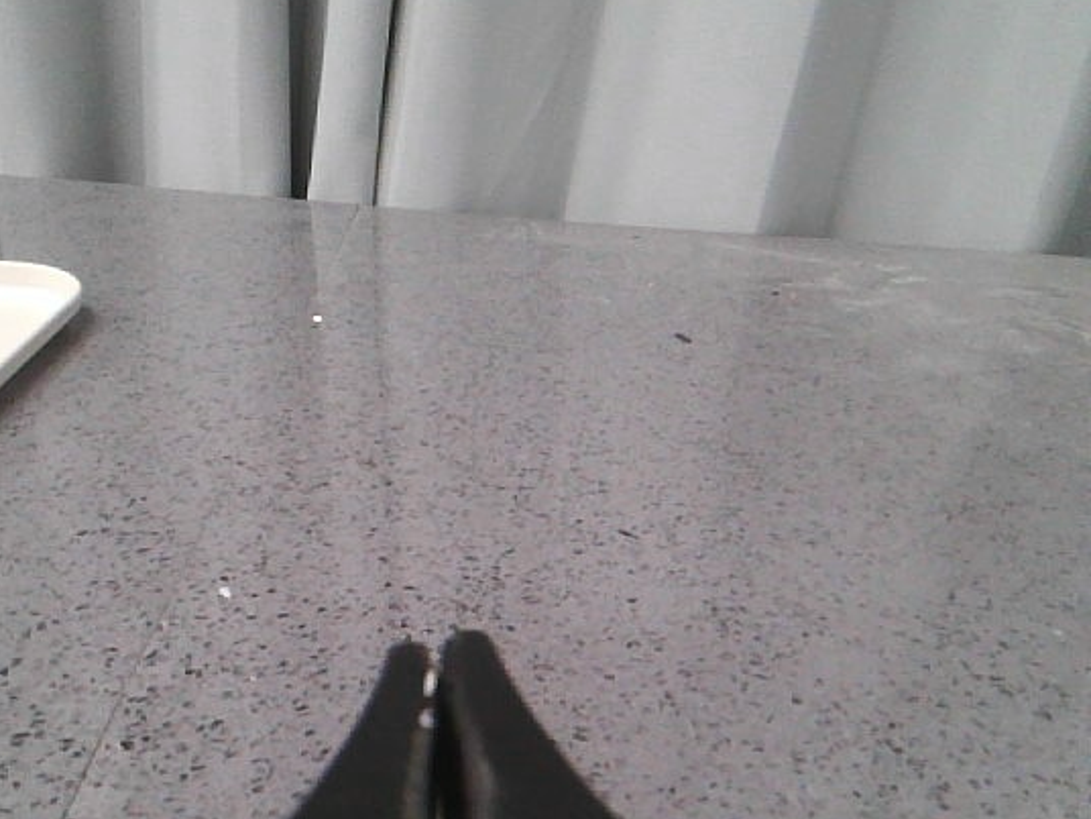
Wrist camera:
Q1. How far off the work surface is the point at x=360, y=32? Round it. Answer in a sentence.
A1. Its height is 0.10 m.

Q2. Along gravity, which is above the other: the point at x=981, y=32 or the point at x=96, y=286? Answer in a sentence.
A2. It's the point at x=981, y=32.

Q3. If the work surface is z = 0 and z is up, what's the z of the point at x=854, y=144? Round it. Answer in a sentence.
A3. It's 0.05 m up.

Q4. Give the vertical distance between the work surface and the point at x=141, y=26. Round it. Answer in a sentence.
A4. Its height is 0.09 m.

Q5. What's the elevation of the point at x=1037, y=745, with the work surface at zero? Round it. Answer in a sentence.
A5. It's 0.00 m up.

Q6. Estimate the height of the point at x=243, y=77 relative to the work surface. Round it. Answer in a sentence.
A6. Its height is 0.07 m.

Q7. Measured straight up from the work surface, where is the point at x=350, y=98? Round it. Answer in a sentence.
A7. Its height is 0.06 m.

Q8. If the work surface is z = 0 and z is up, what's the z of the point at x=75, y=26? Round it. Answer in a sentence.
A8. It's 0.08 m up.

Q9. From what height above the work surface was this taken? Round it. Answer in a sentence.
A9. The camera is at 0.16 m.

